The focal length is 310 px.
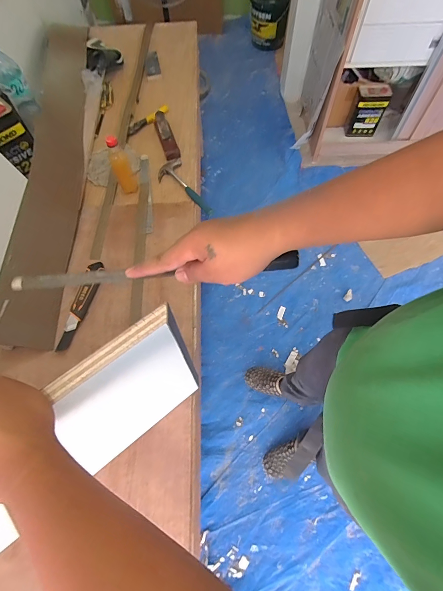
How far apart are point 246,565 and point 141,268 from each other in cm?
114.1

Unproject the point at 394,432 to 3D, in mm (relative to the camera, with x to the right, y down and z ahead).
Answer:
(129, 102, 229)

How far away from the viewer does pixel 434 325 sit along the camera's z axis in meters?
0.224

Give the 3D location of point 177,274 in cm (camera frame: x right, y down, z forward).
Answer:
(-5.0, -2.3, 34.8)

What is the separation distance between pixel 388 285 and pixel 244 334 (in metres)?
0.700

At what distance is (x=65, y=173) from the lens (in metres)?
0.944

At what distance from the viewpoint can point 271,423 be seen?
1187 mm

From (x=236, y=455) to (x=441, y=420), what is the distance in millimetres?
1083

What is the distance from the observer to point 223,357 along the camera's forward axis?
4.346 feet

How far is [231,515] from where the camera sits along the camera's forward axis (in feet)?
3.528

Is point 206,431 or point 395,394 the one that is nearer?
point 395,394

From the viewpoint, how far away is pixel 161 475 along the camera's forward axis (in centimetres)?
60.6

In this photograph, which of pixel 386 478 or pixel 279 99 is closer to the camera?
pixel 386 478

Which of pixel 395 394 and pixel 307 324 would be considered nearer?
pixel 395 394

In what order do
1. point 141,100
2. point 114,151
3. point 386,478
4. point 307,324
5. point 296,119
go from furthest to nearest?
point 296,119 → point 307,324 → point 141,100 → point 114,151 → point 386,478

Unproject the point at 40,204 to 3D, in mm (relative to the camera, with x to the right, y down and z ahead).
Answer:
(-494, -249, 841)

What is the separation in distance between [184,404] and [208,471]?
619 mm

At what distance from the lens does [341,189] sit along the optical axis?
287 millimetres

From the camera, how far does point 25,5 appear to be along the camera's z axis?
3.748 ft

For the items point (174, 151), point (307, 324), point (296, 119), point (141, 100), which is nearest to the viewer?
point (174, 151)

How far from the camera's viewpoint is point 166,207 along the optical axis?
2.981 feet

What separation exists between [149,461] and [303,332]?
917mm

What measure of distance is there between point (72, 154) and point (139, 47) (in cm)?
63.1
